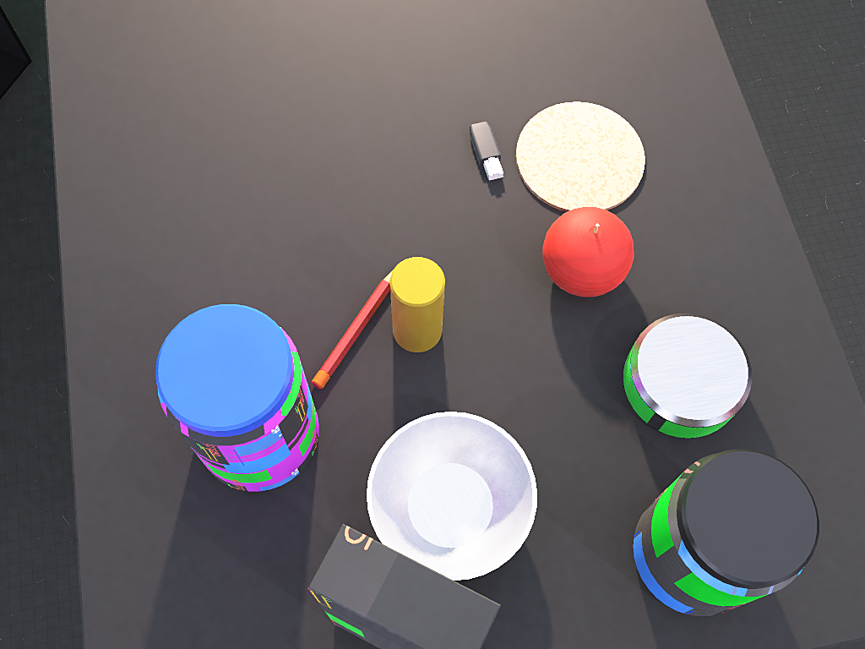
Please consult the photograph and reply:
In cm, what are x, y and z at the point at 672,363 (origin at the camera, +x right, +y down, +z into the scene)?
(16.7, 2.7, 67.5)

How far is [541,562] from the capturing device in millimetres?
655

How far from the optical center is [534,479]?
638 millimetres

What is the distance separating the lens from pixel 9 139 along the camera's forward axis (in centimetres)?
152.3

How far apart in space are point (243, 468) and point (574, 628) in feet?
0.791

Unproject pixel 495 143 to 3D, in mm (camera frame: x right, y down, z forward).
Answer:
(50, -144, 771)

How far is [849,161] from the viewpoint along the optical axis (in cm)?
153.0

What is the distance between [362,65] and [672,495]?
1.470ft

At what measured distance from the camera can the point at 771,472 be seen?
555mm

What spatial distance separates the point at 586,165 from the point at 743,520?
334 mm

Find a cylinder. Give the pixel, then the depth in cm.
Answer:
(417, 303), 63.5 cm

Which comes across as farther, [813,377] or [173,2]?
[173,2]

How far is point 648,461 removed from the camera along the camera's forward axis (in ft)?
2.242

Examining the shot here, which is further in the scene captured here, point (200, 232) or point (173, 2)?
point (173, 2)

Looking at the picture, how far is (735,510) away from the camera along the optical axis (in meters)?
0.546

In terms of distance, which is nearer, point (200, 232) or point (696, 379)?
point (696, 379)

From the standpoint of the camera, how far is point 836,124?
1557mm

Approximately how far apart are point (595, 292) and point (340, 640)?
298mm

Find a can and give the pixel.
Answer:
(687, 375)
